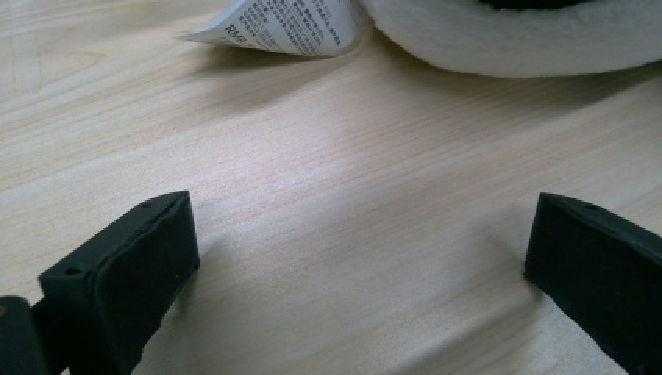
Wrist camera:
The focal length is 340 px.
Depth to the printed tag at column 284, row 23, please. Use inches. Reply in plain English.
The range from the camera to the printed tag at column 284, row 23 is 4.3 inches.

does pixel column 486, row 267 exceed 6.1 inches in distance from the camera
Nope

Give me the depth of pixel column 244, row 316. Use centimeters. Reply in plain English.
The camera is separated from pixel column 244, row 316 by 9.1 centimeters.

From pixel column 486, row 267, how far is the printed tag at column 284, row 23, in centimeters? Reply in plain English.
The Euclidean distance from pixel column 486, row 267 to the printed tag at column 284, row 23 measures 9.6 centimeters.

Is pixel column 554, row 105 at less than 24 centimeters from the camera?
Yep

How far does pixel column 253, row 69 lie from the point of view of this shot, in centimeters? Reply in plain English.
The estimated depth of pixel column 253, row 69 from the camera is 12.9 centimeters.

